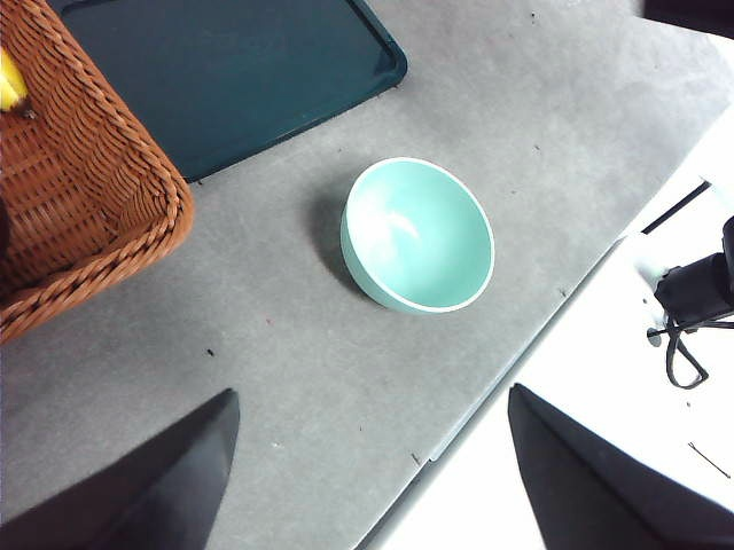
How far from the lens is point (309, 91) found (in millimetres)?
439

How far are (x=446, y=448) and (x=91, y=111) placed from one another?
32.1cm

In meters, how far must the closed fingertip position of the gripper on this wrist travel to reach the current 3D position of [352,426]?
0.24

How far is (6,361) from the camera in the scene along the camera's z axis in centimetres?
28.6

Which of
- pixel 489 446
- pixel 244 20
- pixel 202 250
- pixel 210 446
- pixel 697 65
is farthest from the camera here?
pixel 697 65

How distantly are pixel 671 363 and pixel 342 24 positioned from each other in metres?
0.45

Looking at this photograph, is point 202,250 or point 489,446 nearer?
point 202,250

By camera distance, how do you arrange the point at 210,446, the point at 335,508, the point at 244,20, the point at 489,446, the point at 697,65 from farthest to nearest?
the point at 697,65 → the point at 244,20 → the point at 489,446 → the point at 335,508 → the point at 210,446

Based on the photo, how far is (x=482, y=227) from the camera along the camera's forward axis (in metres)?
0.40

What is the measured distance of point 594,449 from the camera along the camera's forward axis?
0.294ft

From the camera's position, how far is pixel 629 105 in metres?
0.66

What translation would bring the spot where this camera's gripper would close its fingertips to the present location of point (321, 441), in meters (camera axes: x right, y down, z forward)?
(-0.036, 0.080, 0.221)

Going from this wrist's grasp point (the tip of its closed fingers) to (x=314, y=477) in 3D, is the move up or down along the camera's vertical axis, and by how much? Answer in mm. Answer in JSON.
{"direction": "down", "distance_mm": 100}

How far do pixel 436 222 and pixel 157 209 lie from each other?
21.6cm

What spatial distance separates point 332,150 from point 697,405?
42.5cm

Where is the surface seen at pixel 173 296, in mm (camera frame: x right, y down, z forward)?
(-130, 13, 336)

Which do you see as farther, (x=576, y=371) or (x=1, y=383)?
(x=576, y=371)

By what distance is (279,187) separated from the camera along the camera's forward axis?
39.8 centimetres

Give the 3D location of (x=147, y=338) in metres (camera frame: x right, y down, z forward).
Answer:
(-0.140, 0.039, 0.321)

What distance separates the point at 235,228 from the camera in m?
0.37

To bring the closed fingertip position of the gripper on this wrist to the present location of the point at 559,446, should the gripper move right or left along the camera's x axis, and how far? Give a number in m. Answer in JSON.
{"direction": "right", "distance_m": 0.032}

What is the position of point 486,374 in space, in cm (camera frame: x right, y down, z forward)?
(9.0, 8.0, 42.1)

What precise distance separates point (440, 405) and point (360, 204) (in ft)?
0.54

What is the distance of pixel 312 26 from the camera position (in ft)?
1.53

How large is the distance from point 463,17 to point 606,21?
0.26m

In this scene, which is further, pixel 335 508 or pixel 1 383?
pixel 335 508

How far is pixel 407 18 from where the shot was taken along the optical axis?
20.93 inches
